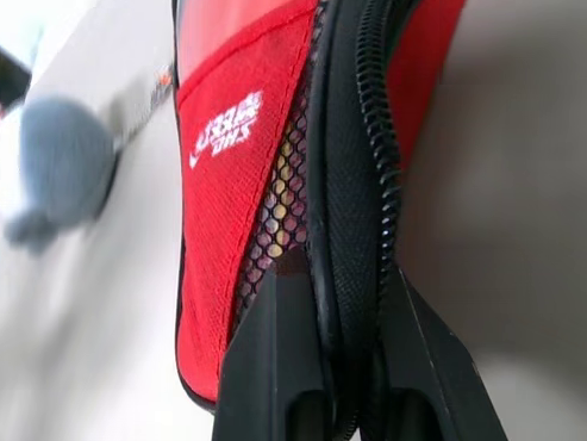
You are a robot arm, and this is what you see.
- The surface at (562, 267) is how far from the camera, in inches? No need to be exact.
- Approximately 4 inches.
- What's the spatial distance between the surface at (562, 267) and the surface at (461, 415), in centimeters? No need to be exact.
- Approximately 5 centimeters.
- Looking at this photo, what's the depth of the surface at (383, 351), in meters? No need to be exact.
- Approximately 0.06 meters.
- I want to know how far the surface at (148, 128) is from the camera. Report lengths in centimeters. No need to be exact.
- Approximately 30 centimeters.
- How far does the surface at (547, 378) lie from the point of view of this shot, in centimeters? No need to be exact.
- Approximately 9 centimeters.
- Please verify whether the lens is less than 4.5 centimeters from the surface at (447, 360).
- Nope.
